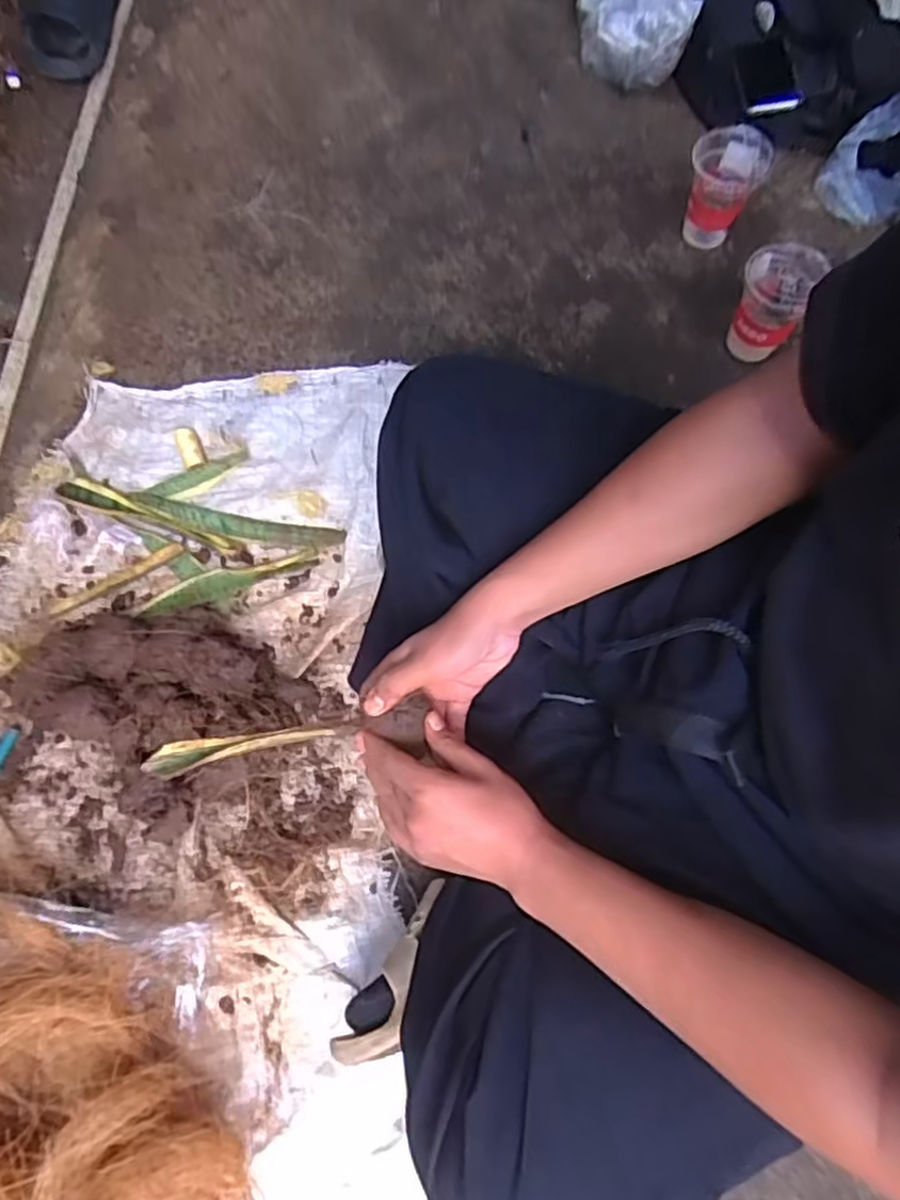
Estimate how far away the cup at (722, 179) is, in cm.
87.7
